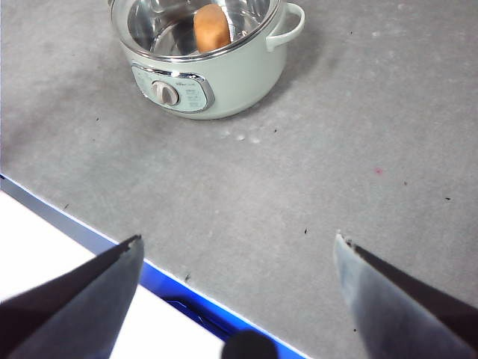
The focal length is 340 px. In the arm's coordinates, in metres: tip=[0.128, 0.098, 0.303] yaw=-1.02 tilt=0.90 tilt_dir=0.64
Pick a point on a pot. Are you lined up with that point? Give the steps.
Pot: at (214, 84)
Going straight down, the gripper lands at: (269, 328)
Offset right in the image: about -0.061 m
Offset up in the image: about 0.284 m
Image right, in the arm's axes = (cos(yaw), sin(yaw)) = (cos(-1.02), sin(-1.02)) = (0.523, -0.852)
Image up, in the arm's axes = (-sin(yaw), cos(yaw)) = (0.852, 0.523)
Move = offset right * image right + offset up * image up = -0.061 * (0.523, -0.852) + 0.284 * (0.852, 0.523) = (0.210, 0.201) m
Target = tip + move = (0.128, 0.098) + (0.210, 0.201) = (0.338, 0.299) m
Distance to move = sqrt(0.210^2 + 0.201^2) = 0.291 m
Lined up (within 0.02 m)? 0.291 >= 0.02, so no
